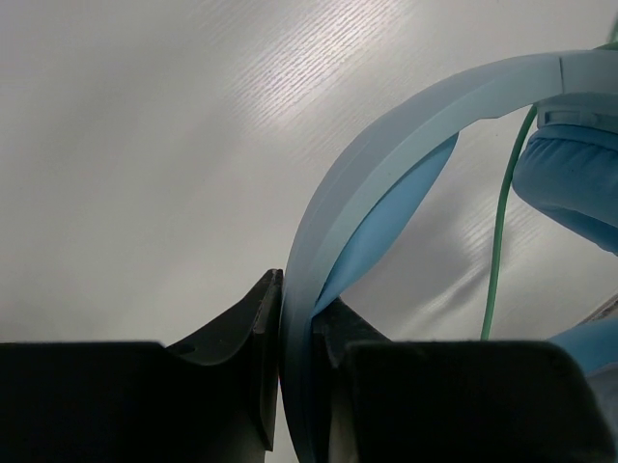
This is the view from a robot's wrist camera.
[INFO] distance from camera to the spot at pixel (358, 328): 9cm
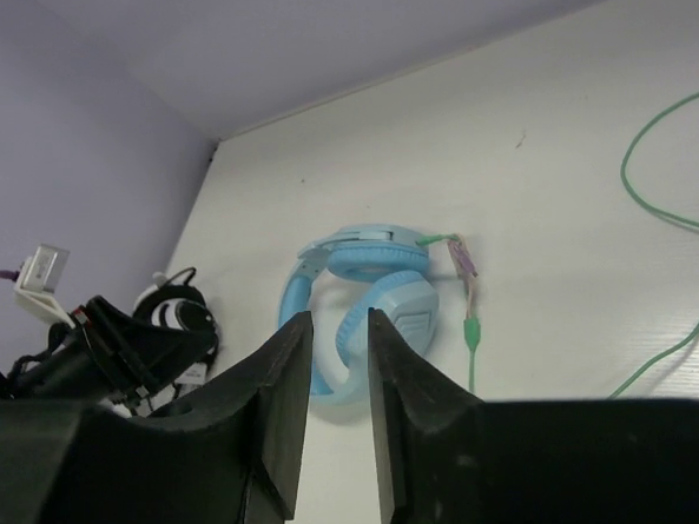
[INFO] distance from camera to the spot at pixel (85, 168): 83cm
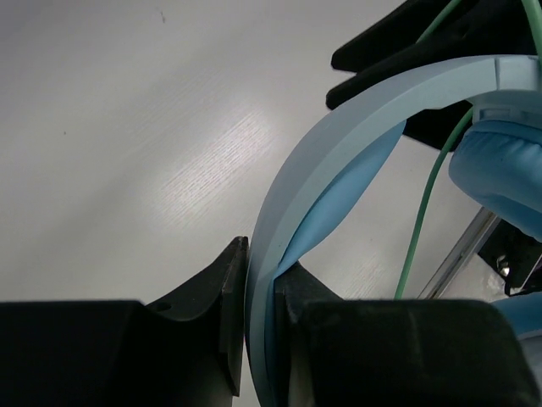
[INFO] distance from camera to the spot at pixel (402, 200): 45cm
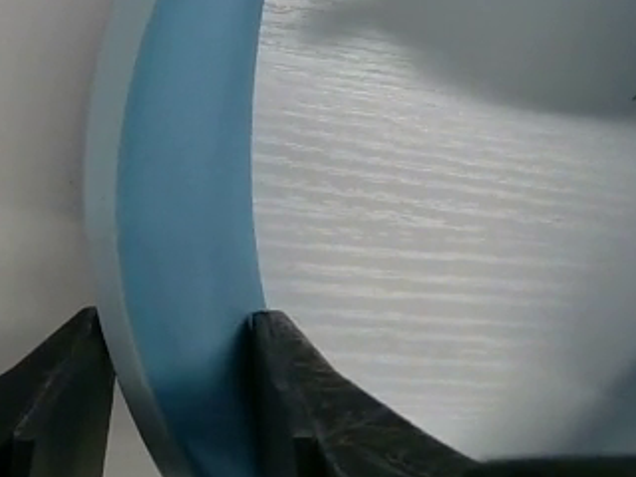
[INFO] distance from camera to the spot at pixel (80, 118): 16cm
